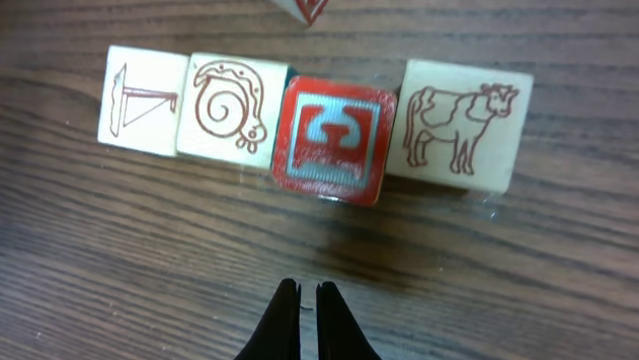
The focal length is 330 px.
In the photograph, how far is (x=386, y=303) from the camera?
0.12m

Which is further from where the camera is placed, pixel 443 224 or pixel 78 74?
pixel 78 74

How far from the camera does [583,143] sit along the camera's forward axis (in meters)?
0.10

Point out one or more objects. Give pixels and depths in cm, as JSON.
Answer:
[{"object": "cow cube", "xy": [466, 125], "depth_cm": 8.0}, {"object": "red cube", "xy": [329, 139], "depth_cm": 8.7}, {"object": "thin line drawing", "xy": [144, 98], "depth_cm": 9.8}, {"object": "snail cube", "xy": [232, 106], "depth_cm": 9.2}]

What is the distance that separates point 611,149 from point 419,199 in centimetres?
5.9

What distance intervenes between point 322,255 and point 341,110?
0.06m

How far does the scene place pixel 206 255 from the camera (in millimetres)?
130

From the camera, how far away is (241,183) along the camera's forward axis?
0.12 m

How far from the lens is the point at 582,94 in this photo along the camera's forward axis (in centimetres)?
10.1

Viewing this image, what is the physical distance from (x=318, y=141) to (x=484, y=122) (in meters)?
0.04

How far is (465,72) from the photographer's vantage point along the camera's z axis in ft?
0.26

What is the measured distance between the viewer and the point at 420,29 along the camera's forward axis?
0.360 ft

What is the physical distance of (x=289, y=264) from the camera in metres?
0.12

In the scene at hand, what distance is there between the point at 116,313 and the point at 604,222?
0.18m

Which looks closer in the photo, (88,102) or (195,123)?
(195,123)

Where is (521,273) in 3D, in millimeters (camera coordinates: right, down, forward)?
(66, 30, 107)

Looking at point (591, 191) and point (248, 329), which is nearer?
point (591, 191)

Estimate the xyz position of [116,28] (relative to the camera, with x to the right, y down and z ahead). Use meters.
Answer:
(-0.083, -0.062, 0.133)
